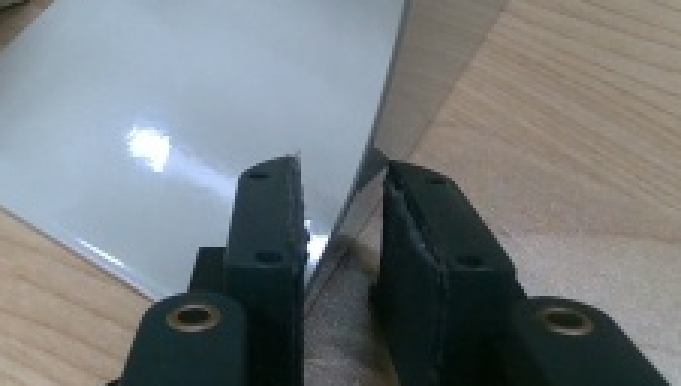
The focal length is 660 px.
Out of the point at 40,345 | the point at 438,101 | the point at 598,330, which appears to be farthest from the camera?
the point at 438,101

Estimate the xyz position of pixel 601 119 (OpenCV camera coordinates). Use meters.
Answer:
(0.051, -0.014, 0.132)

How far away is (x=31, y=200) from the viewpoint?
4.63 inches

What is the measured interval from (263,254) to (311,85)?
7.2 centimetres

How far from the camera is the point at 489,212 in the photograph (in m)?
0.121

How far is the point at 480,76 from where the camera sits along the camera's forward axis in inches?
5.39

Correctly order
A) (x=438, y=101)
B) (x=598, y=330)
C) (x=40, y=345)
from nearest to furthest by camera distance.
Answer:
(x=598, y=330)
(x=40, y=345)
(x=438, y=101)

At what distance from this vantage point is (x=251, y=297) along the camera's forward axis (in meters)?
0.065

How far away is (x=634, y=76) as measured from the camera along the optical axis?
0.138 meters

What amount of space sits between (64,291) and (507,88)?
9.3 cm

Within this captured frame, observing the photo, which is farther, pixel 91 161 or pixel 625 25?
pixel 625 25

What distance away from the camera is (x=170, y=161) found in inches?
4.84

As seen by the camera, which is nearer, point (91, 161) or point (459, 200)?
point (459, 200)

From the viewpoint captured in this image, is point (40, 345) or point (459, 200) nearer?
point (459, 200)

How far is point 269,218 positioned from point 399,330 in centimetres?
2.4

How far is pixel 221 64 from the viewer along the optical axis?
135mm

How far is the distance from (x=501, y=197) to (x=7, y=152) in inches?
3.72

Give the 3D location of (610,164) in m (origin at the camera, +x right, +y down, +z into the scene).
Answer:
(0.050, -0.005, 0.127)

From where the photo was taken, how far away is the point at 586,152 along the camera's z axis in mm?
128

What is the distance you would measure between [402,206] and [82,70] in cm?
8.4

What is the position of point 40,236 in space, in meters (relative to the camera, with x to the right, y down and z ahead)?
(-0.054, 0.008, 0.114)

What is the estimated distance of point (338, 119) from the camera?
0.130 metres
